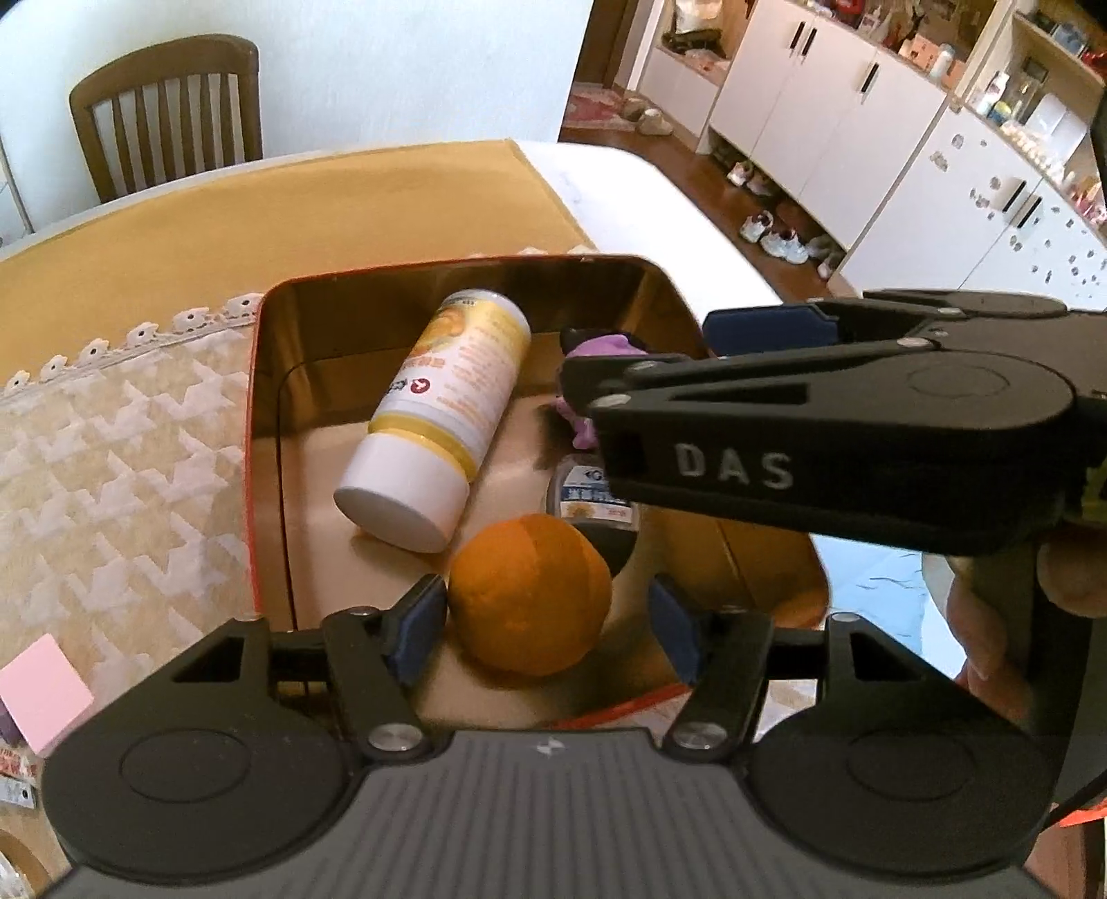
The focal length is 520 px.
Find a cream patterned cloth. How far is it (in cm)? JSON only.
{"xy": [104, 443], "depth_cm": 19.1}
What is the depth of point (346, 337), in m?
0.217
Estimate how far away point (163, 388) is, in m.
0.213
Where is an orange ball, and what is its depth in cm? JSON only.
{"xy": [530, 595], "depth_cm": 14.8}
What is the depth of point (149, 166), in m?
0.670
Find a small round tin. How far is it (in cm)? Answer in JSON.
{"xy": [589, 492], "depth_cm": 20.5}
